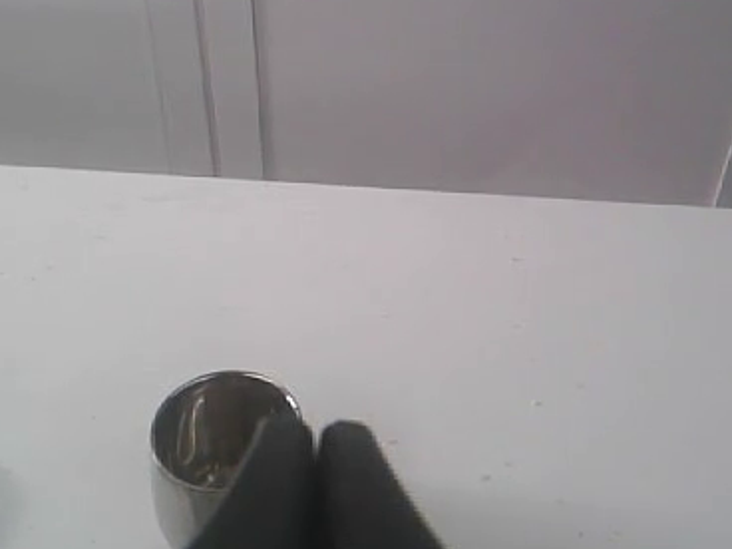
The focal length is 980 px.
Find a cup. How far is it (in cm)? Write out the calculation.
Position in the image: (197, 436)
Endpoints: (154, 497), (262, 376)
Span in the image = sqrt((262 - 154)^2 + (497 - 376)^2) = 162 px
Actual span: about 7.4 cm
Distance = focal length * actual span / span in the image = 980 * 7.4 / 162 = 44.8 cm
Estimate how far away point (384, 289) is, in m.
0.64
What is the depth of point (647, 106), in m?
1.12
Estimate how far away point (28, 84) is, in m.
1.25
